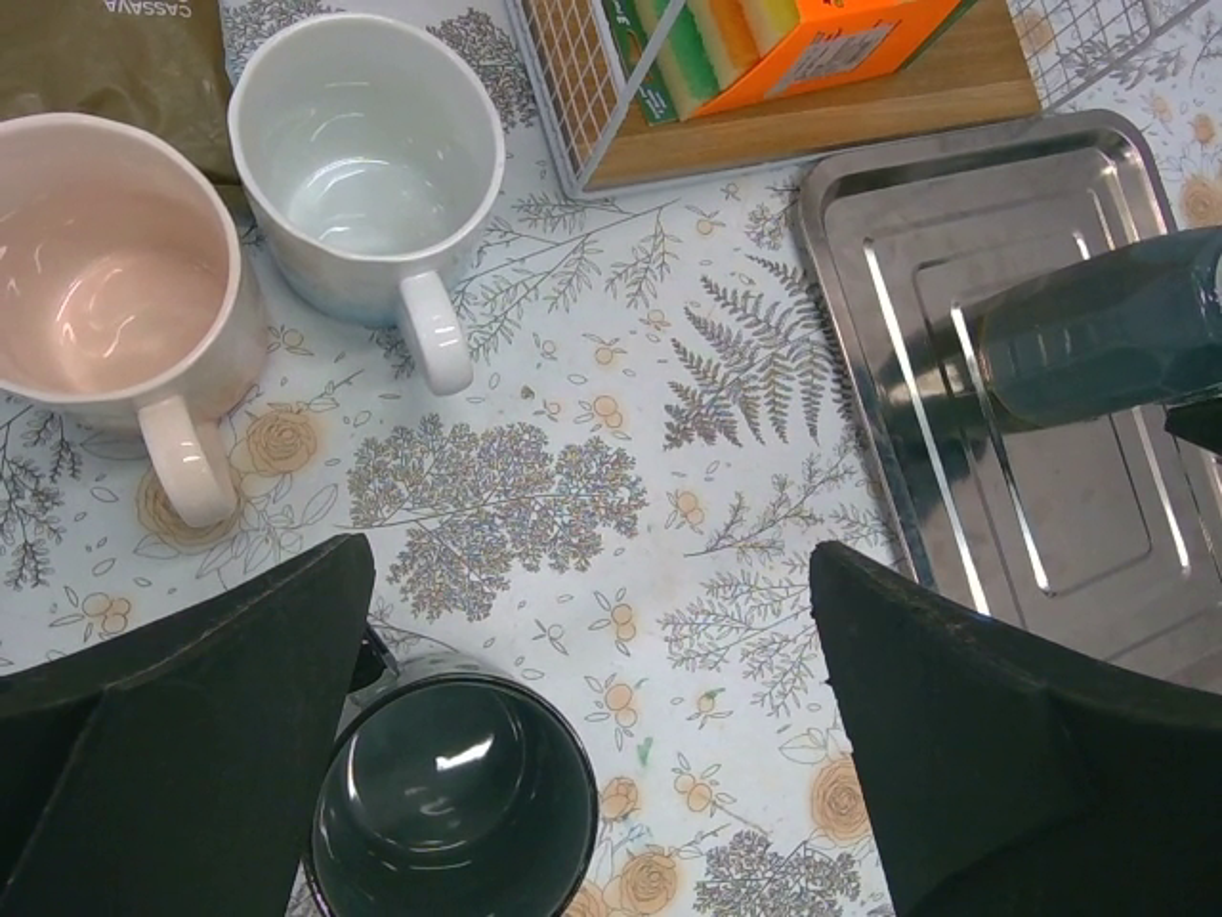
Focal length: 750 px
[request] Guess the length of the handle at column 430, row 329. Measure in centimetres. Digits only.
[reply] 4.2
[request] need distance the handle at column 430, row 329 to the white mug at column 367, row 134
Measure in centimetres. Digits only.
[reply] 11.3
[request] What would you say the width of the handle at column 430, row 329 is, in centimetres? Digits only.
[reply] 2.0
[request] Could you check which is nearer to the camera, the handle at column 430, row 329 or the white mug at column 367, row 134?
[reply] handle
